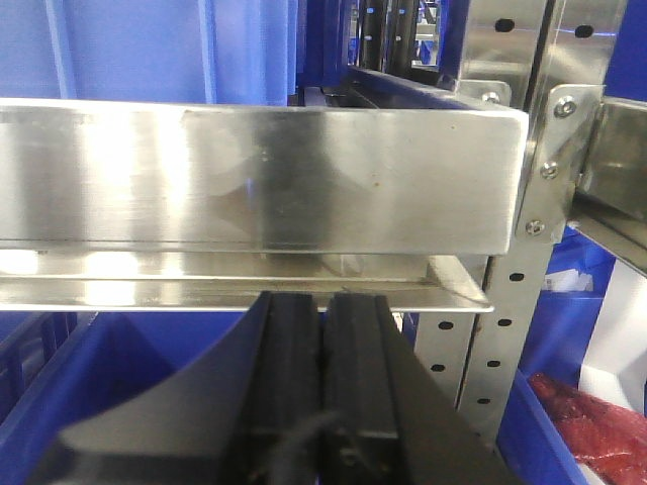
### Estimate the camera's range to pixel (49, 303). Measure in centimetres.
24.1cm, roughly.

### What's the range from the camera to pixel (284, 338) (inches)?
It's about 3.7in away.

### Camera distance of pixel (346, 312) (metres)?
Estimated at 0.100m.

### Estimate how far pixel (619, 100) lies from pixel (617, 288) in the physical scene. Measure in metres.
It comes to 0.642m.

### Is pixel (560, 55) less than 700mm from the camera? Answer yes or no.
yes

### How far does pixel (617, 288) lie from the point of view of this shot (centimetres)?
I'd estimate 87.1cm.

